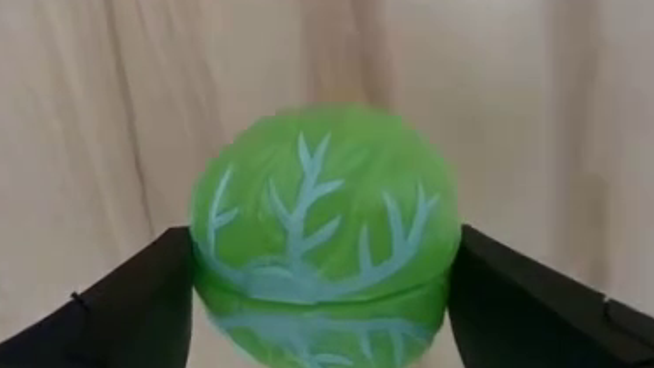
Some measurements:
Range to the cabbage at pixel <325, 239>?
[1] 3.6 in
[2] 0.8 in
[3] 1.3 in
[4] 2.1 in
[1]
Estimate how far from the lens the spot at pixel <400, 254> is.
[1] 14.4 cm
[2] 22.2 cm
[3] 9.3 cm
[3]
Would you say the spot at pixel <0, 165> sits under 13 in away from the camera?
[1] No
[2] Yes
[2]
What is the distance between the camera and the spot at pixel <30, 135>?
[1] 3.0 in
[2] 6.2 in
[2]
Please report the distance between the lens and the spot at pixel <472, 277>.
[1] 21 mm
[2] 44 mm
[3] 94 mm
[3]
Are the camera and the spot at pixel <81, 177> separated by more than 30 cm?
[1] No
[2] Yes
[1]
